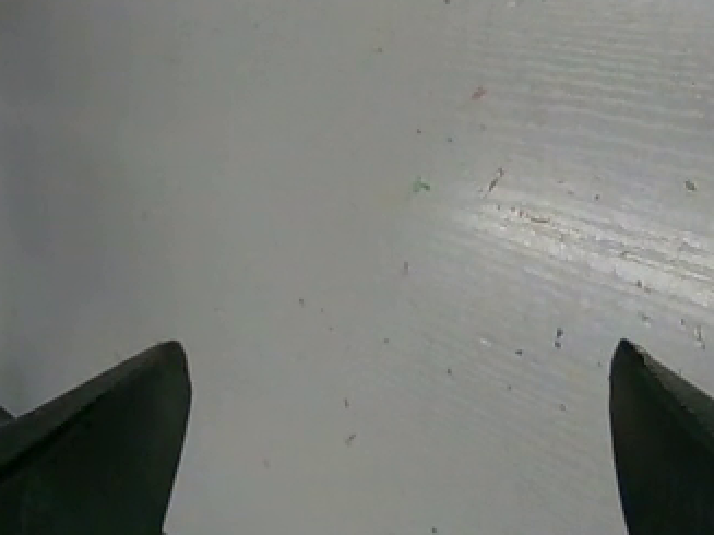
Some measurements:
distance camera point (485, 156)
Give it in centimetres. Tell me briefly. Maybe 26.5 cm.
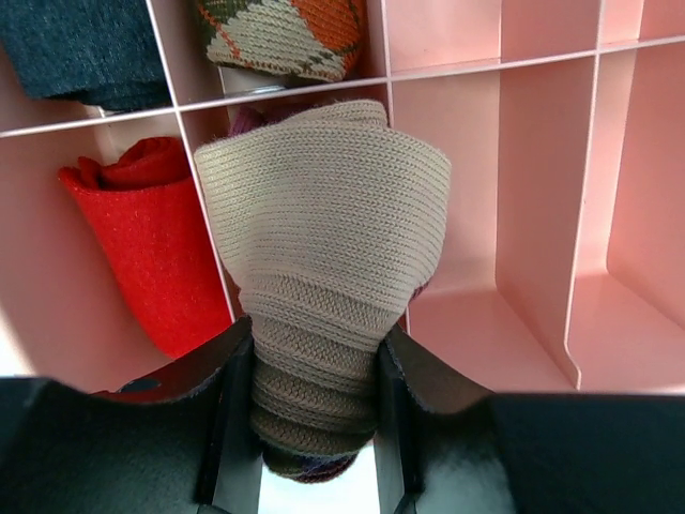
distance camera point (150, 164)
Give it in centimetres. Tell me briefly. Maybe 14.5 cm.
